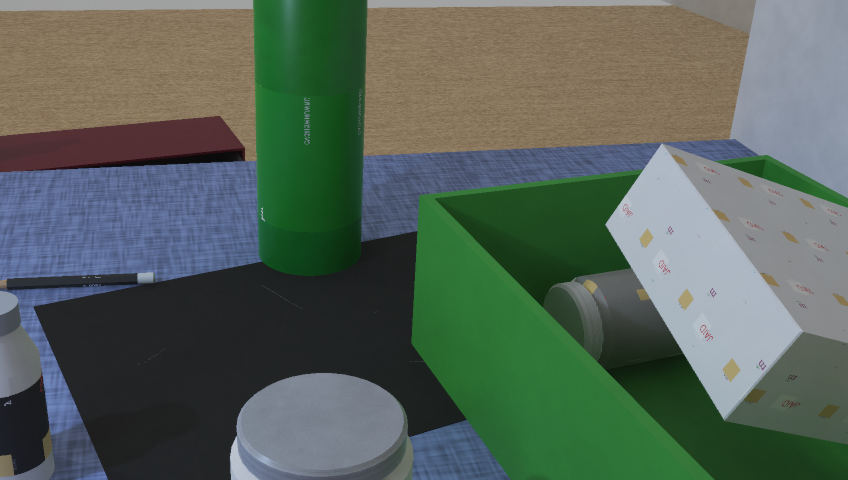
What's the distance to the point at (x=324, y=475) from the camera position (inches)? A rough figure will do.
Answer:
Approx. 18 inches
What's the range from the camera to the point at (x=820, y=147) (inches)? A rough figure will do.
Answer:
Approx. 41 inches
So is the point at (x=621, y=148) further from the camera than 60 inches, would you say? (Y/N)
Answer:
N
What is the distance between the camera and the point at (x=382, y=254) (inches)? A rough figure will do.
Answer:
Approx. 35 inches
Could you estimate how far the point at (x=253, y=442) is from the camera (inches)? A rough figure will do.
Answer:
Approx. 19 inches
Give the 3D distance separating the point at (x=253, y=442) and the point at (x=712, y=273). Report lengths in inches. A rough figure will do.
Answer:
Approx. 10 inches
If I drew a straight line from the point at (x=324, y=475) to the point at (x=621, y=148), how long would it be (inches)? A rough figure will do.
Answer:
Approx. 31 inches
